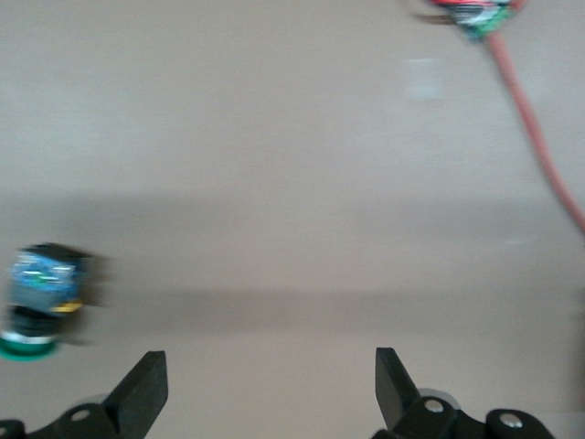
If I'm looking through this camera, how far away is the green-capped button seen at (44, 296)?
About 24.5 centimeters from the camera.

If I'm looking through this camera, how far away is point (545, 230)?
About 28.8 centimeters from the camera.

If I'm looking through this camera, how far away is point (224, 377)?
About 29.1 centimeters from the camera.

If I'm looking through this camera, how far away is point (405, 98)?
About 26.4 centimeters from the camera.

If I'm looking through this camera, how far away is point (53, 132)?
About 25.2 centimeters from the camera.

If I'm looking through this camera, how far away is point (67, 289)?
About 25.0 centimeters from the camera.

